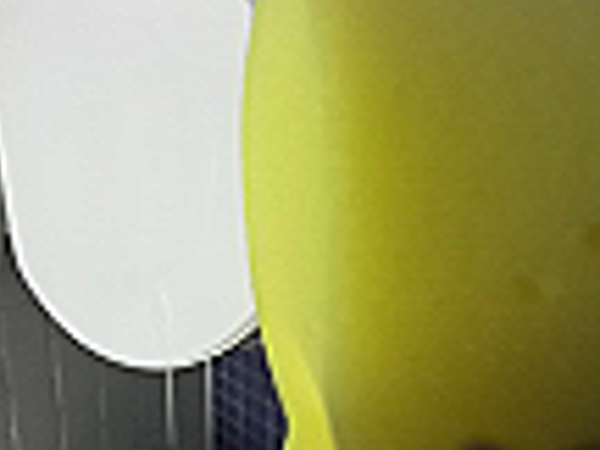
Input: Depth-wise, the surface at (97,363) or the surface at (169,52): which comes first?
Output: The surface at (169,52).
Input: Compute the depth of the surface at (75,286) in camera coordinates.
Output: Approximately 16.8 inches.
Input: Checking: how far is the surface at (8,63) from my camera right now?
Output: Approximately 17.8 inches.
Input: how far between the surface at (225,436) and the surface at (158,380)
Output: Approximately 8.8 inches.
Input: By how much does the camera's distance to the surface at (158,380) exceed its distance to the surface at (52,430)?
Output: Approximately 5.9 inches.
